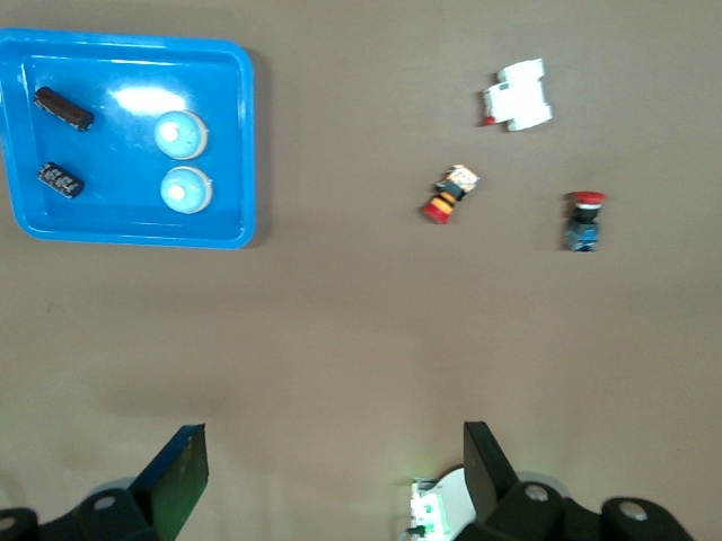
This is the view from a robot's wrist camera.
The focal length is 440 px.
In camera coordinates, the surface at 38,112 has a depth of 0.585 m.
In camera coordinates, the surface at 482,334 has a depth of 0.664 m.
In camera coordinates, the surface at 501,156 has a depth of 0.589 m.
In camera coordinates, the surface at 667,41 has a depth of 0.543 m.
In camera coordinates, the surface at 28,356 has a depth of 0.698 m.
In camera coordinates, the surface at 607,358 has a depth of 0.670 m.
